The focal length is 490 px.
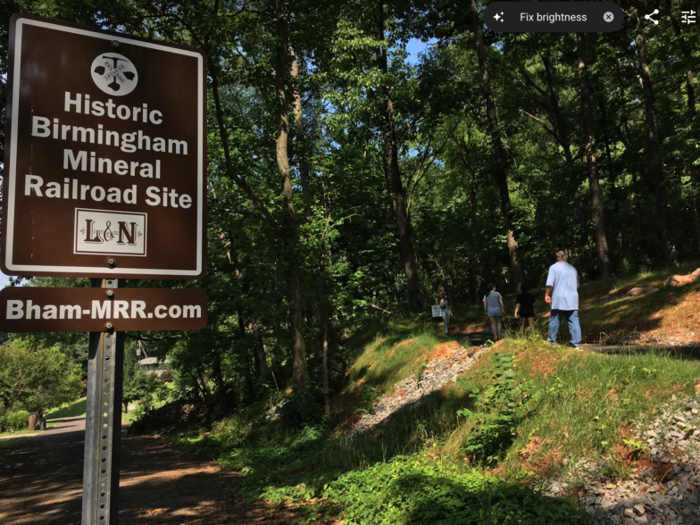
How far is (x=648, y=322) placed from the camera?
12.1 metres

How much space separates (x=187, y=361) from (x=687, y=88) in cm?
2780

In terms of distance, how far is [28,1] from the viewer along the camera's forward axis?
33.1 ft

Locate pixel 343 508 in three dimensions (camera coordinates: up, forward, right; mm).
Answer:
(-3039, 6113, -83)

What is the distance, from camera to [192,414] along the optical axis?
22.5 m

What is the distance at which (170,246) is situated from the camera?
2.05 metres

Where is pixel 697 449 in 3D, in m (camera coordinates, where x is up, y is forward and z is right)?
(-1.68, 4.46, 3.13)

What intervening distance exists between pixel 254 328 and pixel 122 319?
1790cm

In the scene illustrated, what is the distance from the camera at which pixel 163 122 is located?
2.12 m

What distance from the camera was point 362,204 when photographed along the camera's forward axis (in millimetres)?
23845

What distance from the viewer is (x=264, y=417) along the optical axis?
14768 millimetres

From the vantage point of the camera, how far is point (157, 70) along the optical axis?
213 cm

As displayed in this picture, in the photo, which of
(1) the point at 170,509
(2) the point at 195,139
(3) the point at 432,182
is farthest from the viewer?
(3) the point at 432,182

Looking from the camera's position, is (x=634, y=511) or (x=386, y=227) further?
(x=386, y=227)

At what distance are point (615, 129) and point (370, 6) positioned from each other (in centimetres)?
1712

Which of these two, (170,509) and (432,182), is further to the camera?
(432,182)

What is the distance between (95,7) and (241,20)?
164 inches

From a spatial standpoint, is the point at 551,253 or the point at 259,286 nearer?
the point at 259,286

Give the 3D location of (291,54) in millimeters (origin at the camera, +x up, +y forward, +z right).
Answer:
(5993, 14286, -1690)

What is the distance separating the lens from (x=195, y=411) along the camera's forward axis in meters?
22.5

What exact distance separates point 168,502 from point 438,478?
4.15 metres

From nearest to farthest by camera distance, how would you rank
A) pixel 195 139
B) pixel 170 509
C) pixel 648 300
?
1. pixel 195 139
2. pixel 170 509
3. pixel 648 300

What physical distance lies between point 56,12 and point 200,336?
464 inches
